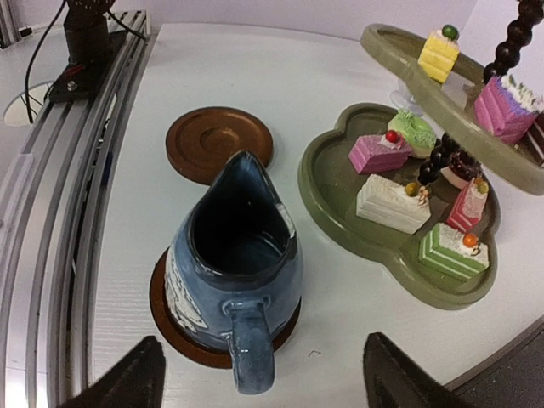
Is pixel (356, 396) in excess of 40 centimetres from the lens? No.
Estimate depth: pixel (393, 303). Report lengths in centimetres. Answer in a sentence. Pixel (393, 303) sits 22.3 centimetres from the camera.
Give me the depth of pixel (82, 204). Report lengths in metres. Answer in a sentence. From the lens, pixel (82, 204) is about 0.229 metres away.
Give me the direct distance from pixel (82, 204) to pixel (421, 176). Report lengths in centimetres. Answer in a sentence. The Euclidean distance from pixel (82, 204) to pixel (421, 176) measures 34.1 centimetres.
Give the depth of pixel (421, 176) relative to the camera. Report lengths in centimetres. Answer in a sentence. The distance from the camera to pixel (421, 176) is 28.6 centimetres.
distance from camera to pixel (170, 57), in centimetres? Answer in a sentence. Measured from the camera, pixel (170, 57) is 39.5 centimetres away.
